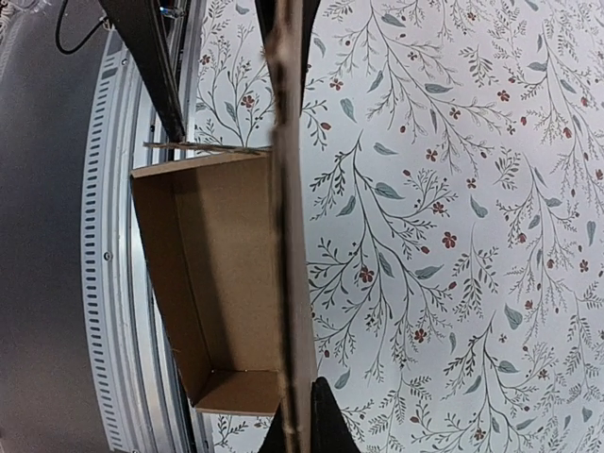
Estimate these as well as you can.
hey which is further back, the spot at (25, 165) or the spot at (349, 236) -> the spot at (25, 165)
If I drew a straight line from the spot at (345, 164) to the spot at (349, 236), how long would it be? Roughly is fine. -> roughly 8 cm
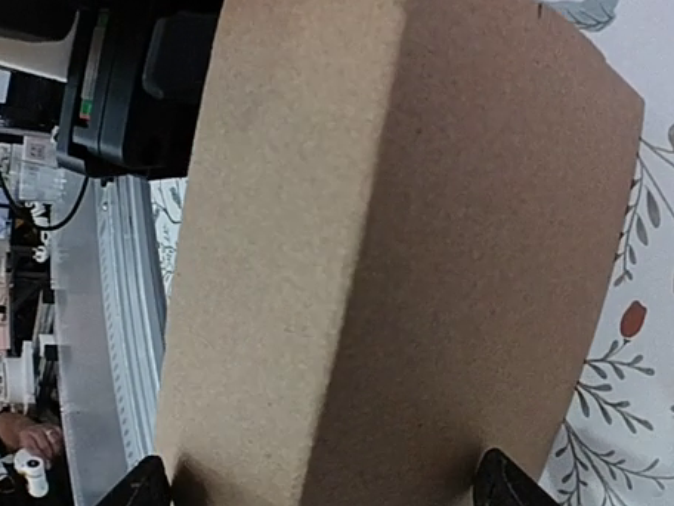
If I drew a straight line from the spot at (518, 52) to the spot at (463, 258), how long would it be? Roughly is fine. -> roughly 3 cm
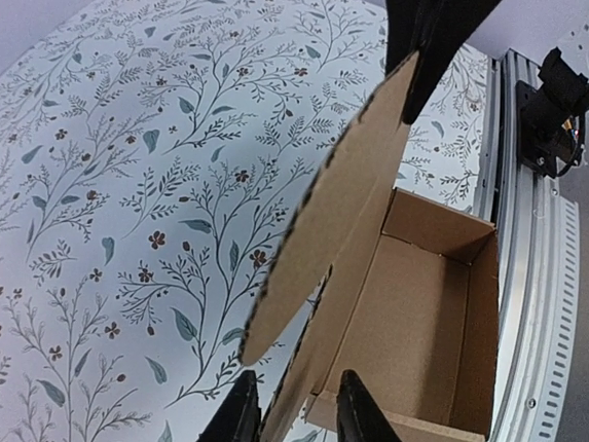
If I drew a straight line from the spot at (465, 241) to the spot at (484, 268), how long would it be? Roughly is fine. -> roughly 3 cm
